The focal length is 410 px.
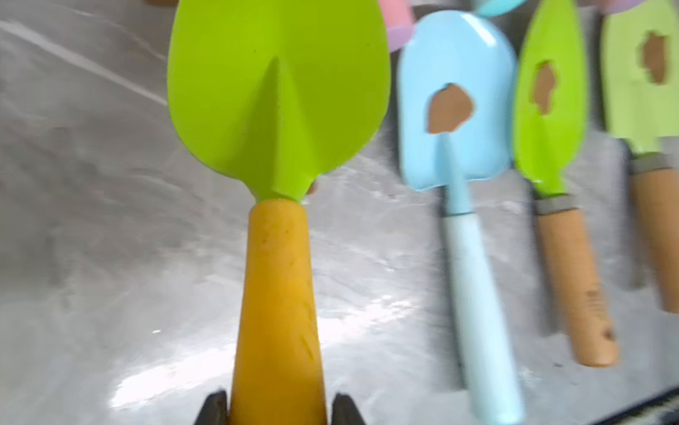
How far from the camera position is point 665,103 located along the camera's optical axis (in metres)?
0.295

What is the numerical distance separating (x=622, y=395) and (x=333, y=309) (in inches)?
8.39

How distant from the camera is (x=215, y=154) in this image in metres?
0.126

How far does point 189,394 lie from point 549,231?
0.212m

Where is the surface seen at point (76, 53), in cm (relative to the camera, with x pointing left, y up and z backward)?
(11.8, 6.7, -16.4)

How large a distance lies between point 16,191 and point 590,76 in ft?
1.066

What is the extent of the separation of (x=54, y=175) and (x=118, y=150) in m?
0.029

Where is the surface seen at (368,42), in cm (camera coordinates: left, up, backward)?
(-0.8, 4.9, -12.7)

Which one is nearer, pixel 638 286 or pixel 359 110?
pixel 359 110

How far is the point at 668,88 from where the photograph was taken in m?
0.296

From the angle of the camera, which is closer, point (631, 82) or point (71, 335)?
point (71, 335)

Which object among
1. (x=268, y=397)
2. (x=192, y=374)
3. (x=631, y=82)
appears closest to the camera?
(x=268, y=397)

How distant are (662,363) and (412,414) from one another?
0.191 metres

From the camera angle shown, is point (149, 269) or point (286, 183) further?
point (149, 269)

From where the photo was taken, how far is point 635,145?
0.287 metres

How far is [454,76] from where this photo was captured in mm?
231

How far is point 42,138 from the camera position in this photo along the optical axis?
0.161 meters

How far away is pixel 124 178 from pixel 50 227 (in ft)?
0.124

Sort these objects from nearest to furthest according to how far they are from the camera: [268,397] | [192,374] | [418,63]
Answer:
[268,397], [192,374], [418,63]

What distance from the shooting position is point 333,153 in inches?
5.04

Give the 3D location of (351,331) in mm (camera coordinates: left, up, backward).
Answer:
(-5, -59, -226)

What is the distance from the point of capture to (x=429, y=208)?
240 mm

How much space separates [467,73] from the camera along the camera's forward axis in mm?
232
